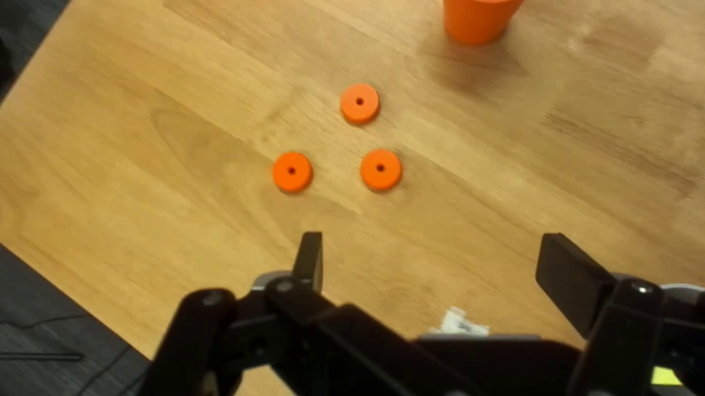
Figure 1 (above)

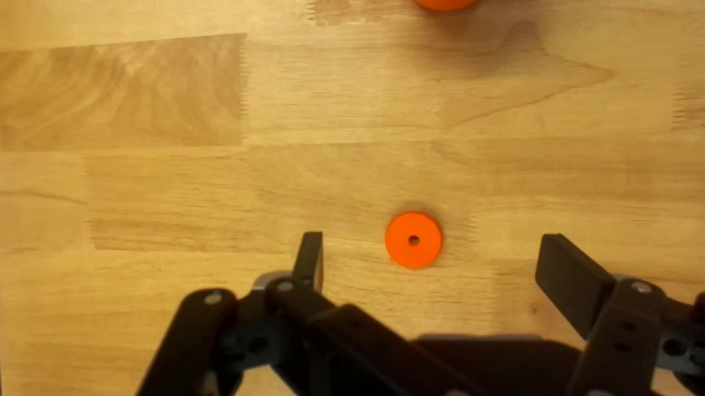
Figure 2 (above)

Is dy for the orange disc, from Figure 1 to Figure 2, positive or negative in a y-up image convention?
negative
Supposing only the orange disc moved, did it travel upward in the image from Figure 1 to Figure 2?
no
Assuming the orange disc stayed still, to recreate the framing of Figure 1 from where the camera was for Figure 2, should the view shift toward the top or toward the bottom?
toward the bottom
